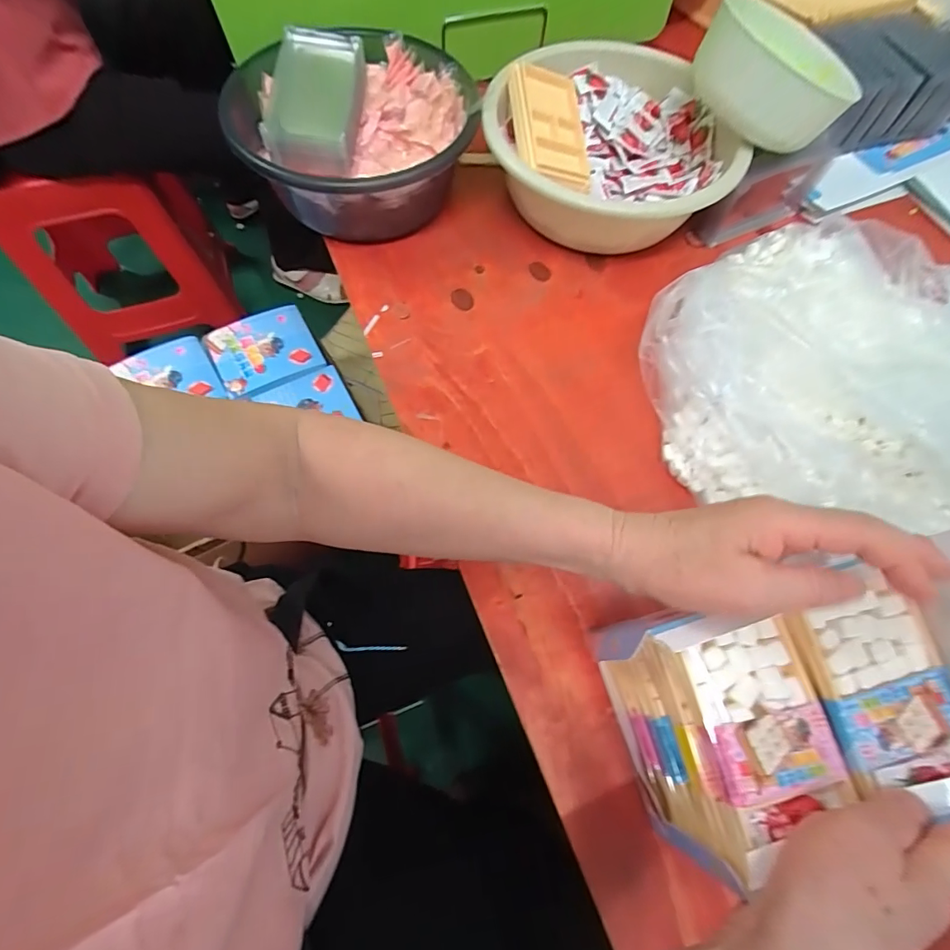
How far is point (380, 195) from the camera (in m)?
0.469
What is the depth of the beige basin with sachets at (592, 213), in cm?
55.5
